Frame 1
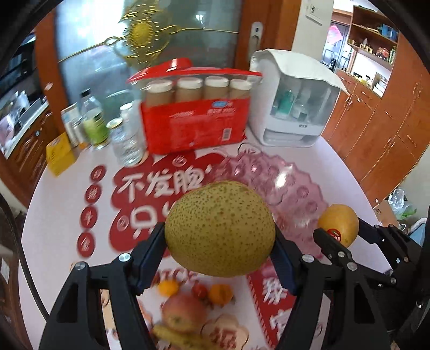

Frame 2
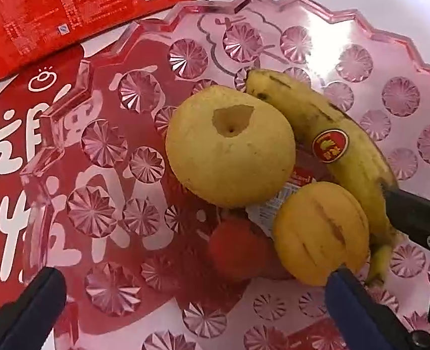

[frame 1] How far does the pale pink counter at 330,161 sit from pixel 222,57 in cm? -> 51.9
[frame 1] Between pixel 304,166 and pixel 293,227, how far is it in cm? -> 23.3
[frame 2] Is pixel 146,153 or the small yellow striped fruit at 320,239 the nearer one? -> small yellow striped fruit at 320,239
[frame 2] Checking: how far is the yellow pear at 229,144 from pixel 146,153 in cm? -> 6.3
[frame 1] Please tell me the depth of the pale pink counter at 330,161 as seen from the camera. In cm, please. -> 49.5
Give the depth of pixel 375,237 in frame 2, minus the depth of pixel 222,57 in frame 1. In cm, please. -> -27.0
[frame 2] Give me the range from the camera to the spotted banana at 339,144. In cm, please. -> 16.9
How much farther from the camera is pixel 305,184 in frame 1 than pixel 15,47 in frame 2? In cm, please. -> 10.2
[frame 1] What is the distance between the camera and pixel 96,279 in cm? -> 5.7
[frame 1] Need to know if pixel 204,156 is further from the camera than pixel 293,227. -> yes
